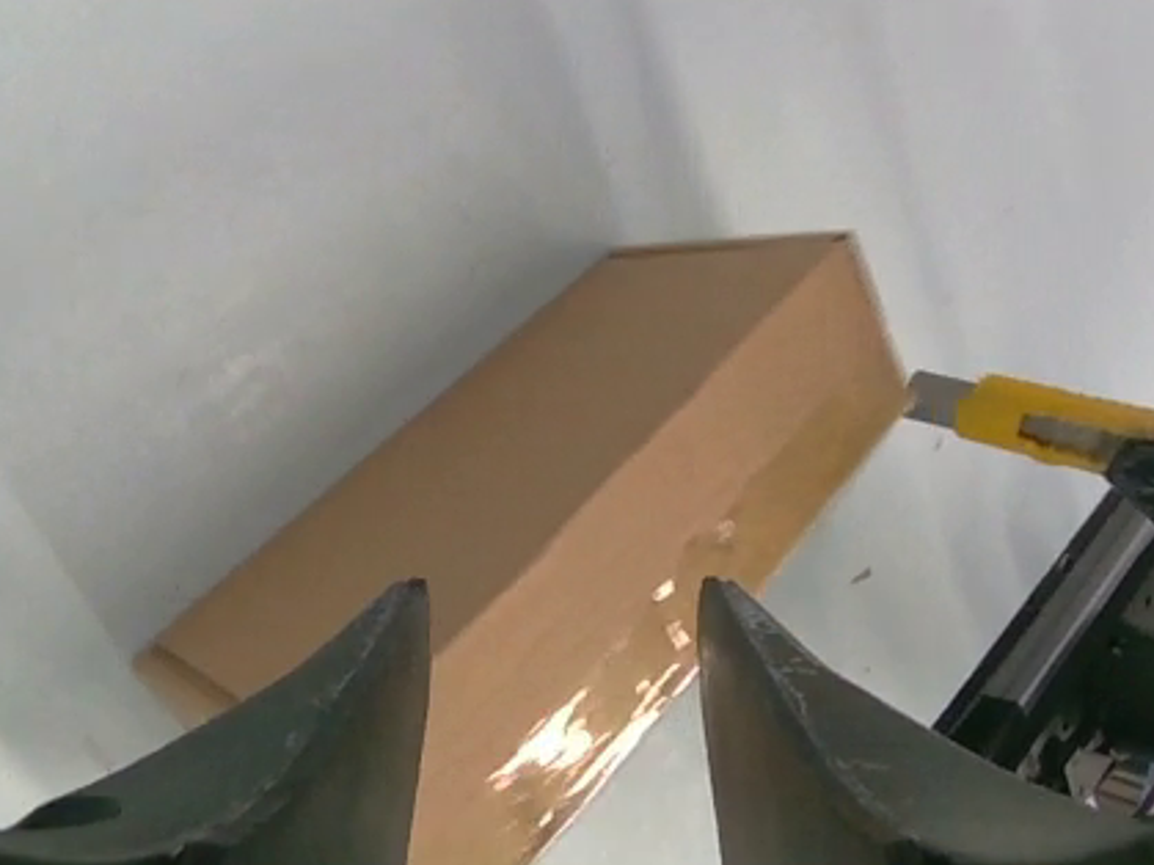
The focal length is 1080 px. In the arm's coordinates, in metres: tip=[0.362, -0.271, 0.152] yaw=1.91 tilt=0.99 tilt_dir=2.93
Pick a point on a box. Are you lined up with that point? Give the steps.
Box: pixel (656, 436)
Where the gripper would land if lowered straight down: (202, 490)
Gap right in the image ≈ 0.065 m
Gap up in the image ≈ 0.014 m
Image right, in the arm's axes = (cos(yaw), sin(yaw)) = (cos(1.91), sin(1.91)) = (-0.333, 0.943)
Image up, in the arm's axes = (-sin(yaw), cos(yaw)) = (-0.943, -0.333)
Move = gap right × image right + gap up × image up = 0.065 × (-0.333, 0.943) + 0.014 × (-0.943, -0.333) = (-0.035, 0.057) m
Target = tip + move = (0.362, -0.271) + (-0.035, 0.057) = (0.327, -0.214) m
Length of the move = √((-0.035)² + 0.057²) = 0.067 m
Lined up (within 0.02 m)? 0.067 ≥ 0.02, so no
